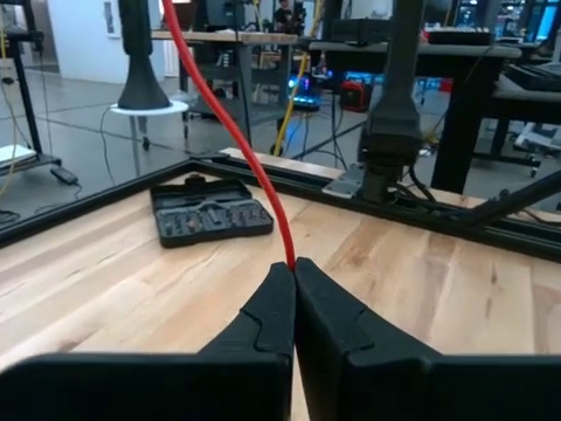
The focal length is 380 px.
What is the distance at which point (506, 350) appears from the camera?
0.367m

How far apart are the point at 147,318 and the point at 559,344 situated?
40.7cm

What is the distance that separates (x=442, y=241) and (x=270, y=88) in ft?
10.616

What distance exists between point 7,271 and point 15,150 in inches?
109.15

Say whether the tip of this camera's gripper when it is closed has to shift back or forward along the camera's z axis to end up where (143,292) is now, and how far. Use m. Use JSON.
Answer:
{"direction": "forward", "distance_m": 0.304}

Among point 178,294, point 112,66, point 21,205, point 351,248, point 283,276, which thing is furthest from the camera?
point 112,66

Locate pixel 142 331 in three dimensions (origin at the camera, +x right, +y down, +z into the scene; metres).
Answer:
(-0.135, 0.118, 0.359)

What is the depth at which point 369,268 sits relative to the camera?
0.487 metres

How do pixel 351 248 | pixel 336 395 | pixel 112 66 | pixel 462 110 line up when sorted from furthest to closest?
pixel 112 66
pixel 462 110
pixel 351 248
pixel 336 395

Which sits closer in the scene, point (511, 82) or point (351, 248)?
point (351, 248)

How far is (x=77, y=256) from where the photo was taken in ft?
1.545

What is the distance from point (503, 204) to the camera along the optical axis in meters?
0.537

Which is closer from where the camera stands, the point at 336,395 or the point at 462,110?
the point at 336,395

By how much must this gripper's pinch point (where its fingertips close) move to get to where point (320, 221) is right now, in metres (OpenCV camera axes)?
(0.058, -0.003, 0.492)

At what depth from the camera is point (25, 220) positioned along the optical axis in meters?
0.511

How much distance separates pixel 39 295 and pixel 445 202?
2.081 ft

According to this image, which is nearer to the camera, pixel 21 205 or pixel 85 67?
pixel 21 205

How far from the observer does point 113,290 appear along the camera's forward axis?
0.413m

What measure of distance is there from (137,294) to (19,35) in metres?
2.672

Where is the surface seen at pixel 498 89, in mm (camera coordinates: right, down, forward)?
(495, -275, 886)

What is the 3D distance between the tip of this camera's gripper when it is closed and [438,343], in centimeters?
31.9

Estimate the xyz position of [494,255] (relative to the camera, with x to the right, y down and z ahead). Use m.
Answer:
(0.294, 0.062, 0.534)

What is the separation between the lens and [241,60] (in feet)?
9.285

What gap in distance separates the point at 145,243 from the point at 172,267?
74mm

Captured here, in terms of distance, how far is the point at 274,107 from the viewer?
349.7cm

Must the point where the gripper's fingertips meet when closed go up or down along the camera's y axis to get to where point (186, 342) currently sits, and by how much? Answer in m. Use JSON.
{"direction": "down", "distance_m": 0.104}

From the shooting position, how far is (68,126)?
4.037 metres
